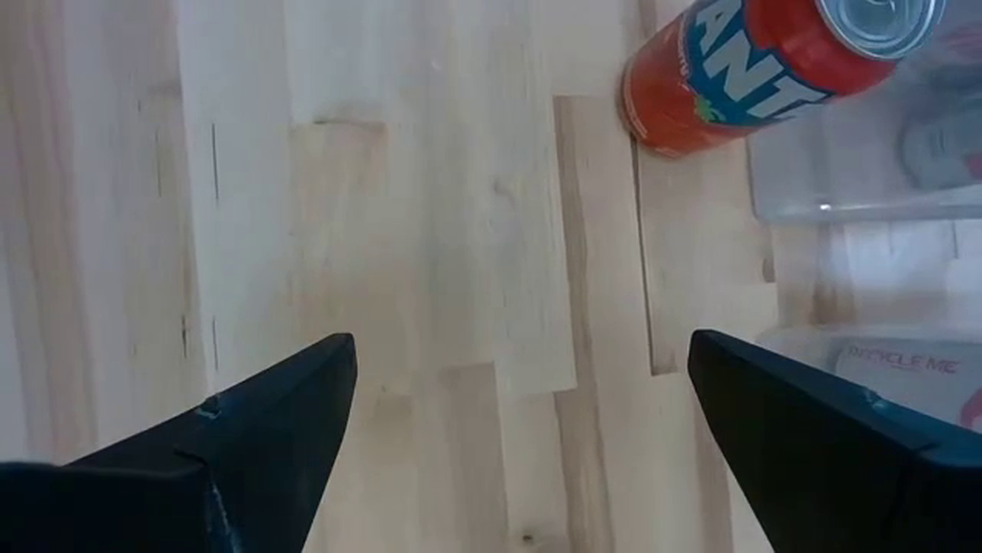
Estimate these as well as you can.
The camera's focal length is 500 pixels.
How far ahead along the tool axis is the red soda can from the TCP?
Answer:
10.1 cm
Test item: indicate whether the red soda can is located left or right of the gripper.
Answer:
right
